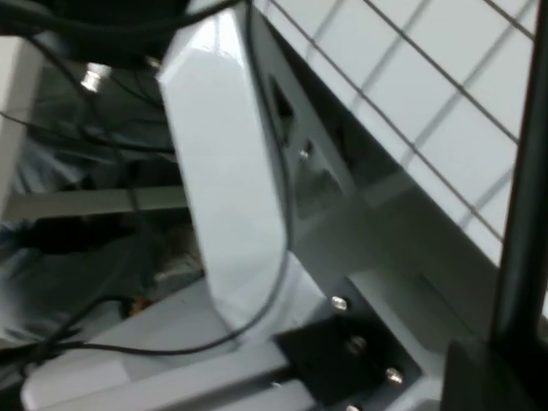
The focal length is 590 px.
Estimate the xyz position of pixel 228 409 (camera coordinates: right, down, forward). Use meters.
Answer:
(-0.021, 0.093, 0.267)

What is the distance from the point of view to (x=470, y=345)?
0.112m

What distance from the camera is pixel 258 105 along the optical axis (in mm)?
414

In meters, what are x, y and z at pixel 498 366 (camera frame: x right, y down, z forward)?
(0.038, 0.028, 0.101)

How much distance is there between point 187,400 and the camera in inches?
10.13

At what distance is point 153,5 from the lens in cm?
43.5

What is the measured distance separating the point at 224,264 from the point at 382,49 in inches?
8.99

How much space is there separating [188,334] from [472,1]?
1.136 feet

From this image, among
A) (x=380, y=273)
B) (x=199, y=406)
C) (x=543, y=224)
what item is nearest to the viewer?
(x=543, y=224)

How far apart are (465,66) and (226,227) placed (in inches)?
9.31

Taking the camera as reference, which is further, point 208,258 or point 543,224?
point 208,258

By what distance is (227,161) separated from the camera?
45.2cm

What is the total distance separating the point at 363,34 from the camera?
13.23 inches

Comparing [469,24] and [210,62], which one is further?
[210,62]

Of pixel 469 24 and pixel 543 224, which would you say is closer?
pixel 543 224

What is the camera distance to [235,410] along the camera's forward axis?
0.878ft

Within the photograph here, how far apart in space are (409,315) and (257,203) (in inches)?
5.53

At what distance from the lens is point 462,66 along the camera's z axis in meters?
0.297

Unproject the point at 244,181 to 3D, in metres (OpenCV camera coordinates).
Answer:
(-0.022, -0.018, 0.444)

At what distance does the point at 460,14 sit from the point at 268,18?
13.8 cm

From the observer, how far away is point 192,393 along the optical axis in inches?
10.25

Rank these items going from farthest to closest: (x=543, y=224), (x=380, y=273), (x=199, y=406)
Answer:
(x=380, y=273) > (x=199, y=406) > (x=543, y=224)

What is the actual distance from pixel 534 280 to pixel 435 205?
0.248 metres
